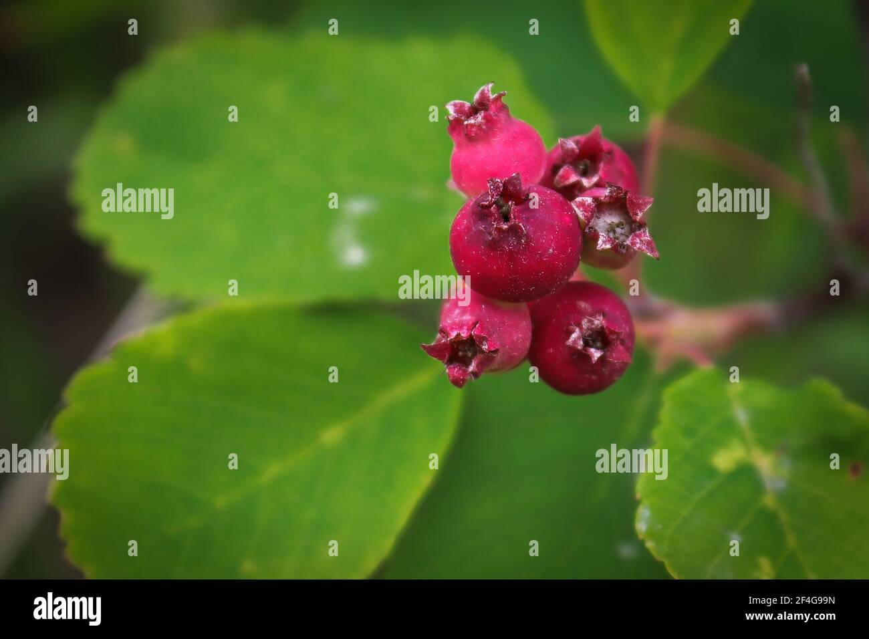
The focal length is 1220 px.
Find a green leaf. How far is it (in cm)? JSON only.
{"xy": [289, 162], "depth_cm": 11.1}
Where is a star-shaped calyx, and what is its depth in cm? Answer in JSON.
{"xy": [616, 221], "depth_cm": 7.8}
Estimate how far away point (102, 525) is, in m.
0.10
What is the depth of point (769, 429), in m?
0.09
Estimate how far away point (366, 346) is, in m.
0.11
